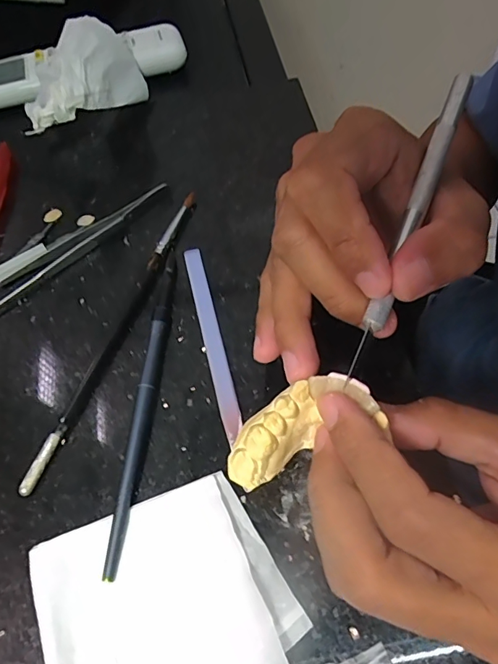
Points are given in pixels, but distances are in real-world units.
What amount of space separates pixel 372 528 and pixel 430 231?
0.10m

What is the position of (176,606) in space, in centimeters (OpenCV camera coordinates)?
(-2.9, 10.9, 18.0)

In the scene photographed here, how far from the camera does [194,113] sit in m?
0.33

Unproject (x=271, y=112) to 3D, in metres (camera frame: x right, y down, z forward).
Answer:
(0.016, -0.158, 0.325)

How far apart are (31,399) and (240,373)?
0.350ft

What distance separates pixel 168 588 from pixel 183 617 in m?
0.01

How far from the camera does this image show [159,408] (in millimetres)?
224

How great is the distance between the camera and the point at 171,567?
0.19 meters

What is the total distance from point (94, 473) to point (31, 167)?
0.22 meters

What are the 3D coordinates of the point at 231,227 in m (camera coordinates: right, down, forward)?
(-0.011, -0.064, 0.276)

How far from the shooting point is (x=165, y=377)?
0.23 metres

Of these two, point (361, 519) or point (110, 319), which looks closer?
point (361, 519)

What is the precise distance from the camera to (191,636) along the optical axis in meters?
0.17

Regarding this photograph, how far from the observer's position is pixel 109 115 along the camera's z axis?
1.115ft

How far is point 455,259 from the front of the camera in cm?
14.9

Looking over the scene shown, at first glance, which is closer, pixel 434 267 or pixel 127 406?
pixel 434 267

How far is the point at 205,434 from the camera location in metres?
0.22

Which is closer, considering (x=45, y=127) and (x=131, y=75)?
(x=45, y=127)

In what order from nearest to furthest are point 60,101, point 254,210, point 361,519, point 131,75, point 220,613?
point 361,519
point 220,613
point 254,210
point 60,101
point 131,75

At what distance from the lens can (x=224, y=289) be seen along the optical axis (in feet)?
0.84

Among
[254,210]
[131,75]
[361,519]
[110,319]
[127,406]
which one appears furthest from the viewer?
[131,75]

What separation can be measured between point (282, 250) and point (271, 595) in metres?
0.14

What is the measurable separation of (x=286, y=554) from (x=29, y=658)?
0.356ft
